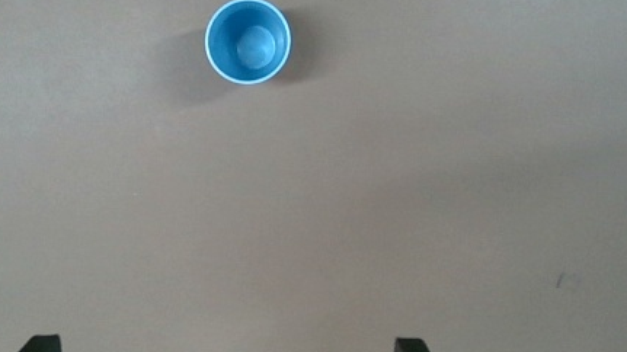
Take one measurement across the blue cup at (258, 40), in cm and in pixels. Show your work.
Physical size ~ 8.1 cm
Edges: (205, 40), (290, 40)
Apparent size = 290 - 205 = 85 px
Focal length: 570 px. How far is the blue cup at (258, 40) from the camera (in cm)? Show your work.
Depth = focal length * physical size / apparent size = 570 * 8.1 / 85 = 54.3 cm
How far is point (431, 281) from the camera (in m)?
0.653
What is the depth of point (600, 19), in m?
0.605
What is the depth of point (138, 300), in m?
0.664
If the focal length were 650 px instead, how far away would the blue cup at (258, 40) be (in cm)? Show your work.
Depth = focal length * physical size / apparent size = 650 * 8.1 / 85 = 61.9 cm
